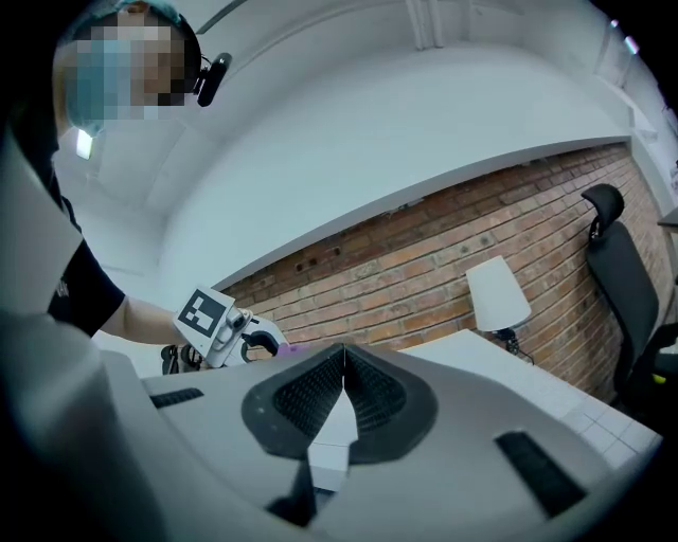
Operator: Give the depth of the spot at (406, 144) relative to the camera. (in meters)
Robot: Somewhere near 0.479 meters.
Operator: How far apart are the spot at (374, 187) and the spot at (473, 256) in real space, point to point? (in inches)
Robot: Roughly 16.3 inches in a straight line.
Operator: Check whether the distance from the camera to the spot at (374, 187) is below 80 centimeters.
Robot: yes
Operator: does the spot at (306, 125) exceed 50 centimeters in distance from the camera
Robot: yes
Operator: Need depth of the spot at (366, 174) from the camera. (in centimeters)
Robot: That's 51.4 centimeters.
